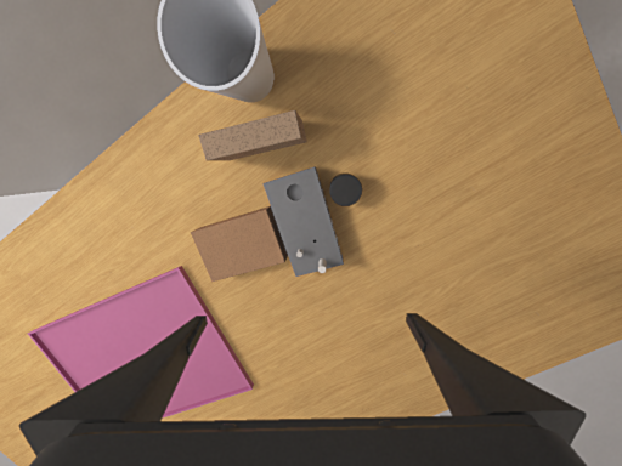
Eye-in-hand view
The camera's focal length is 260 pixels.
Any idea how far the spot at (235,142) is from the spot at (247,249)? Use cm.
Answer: 14.0 cm.
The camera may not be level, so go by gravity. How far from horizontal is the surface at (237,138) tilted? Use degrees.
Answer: 0°.
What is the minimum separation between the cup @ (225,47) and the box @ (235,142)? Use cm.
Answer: 2.6 cm.
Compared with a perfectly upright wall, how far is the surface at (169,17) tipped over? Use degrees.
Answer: 6°.
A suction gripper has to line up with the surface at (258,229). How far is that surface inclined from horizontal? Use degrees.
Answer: 0°.
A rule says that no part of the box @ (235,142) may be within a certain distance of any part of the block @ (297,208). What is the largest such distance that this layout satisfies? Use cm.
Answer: 3.2 cm.
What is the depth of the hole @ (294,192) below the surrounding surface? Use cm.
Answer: 0.7 cm.
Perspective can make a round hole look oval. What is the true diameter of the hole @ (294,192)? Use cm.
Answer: 2.1 cm.
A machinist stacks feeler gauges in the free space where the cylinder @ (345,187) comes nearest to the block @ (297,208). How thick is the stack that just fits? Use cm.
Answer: 0.9 cm.
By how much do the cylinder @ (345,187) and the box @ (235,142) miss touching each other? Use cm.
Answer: 5.6 cm.
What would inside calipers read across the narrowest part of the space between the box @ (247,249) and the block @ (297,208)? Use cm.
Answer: 0.6 cm.
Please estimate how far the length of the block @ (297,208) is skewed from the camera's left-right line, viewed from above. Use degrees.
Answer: 73°.
